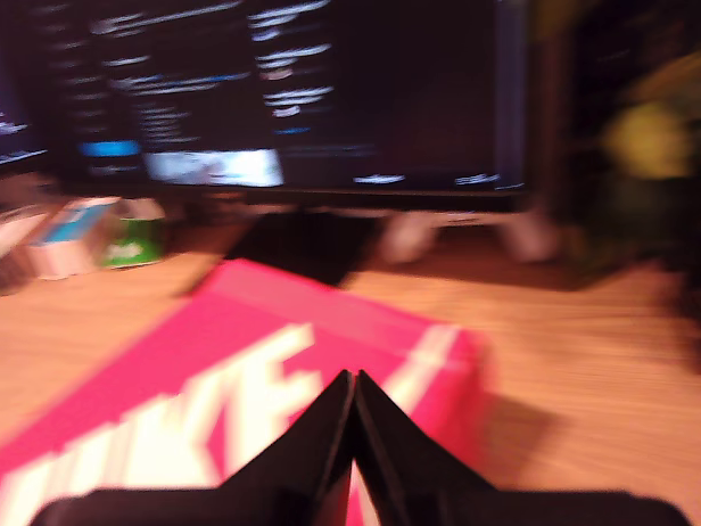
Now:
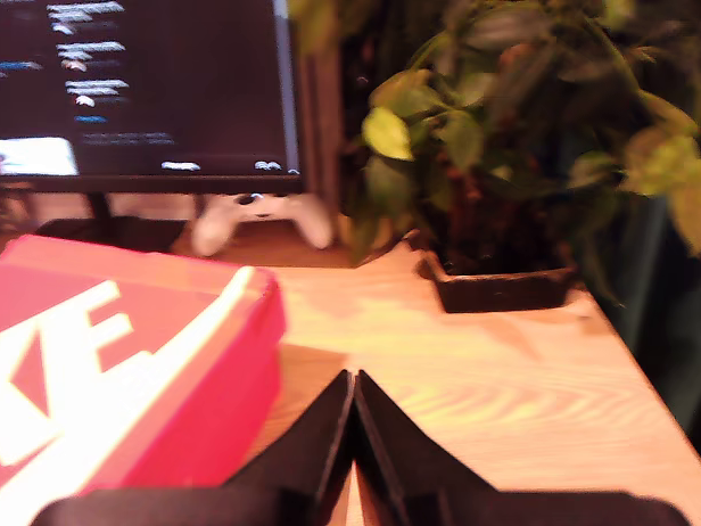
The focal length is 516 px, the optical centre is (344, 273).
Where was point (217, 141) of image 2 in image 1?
[419, 152]
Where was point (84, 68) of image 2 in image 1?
[283, 79]
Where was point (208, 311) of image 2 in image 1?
[399, 381]
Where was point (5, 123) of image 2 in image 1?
[214, 136]
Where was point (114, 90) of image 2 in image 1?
[315, 98]
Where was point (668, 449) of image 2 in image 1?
out of view
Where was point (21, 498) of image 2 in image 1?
out of view
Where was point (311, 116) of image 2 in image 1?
[537, 118]
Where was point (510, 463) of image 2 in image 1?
out of view
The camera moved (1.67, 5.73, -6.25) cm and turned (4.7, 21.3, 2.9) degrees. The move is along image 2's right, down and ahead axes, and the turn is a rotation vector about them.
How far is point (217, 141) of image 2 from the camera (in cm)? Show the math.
Match in image 1: (419, 152)
Lens distortion: small
Corrected for the turn = (419, 152) rotated by (-4.7, -21.3, -2.9) degrees = (220, 196)
Disparity in y = 196 − 141 = 55 px
Pixels from centre = 196 − 273 = -77 px
Depth = (focal length × move down − pixels from centre × move ahead) ÷ disparity = (516 × 5.73 − (-77) × (-6.25)) ÷ 55 = (2956.68 − 481.25) ÷ 55 = 2475.43 ÷ 55 = 45.0 cm
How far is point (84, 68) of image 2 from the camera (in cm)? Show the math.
Match in image 1: (283, 79)
Lens distortion: small
Corrected for the turn = (283, 79) rotated by (-4.7, -21.3, -2.9) degrees = (64, 114)
Disparity in y = 114 − 68 = 46 px
Pixels from centre = 114 − 273 = -159 px
Depth = (focal length × move down − pixels from centre × move ahead) ÷ disparity = (516 × 5.73 − (-159) × (-6.25)) ÷ 46 = (2956.68 − 993.75) ÷ 46 = 1962.93 ÷ 46 = 42.7 cm
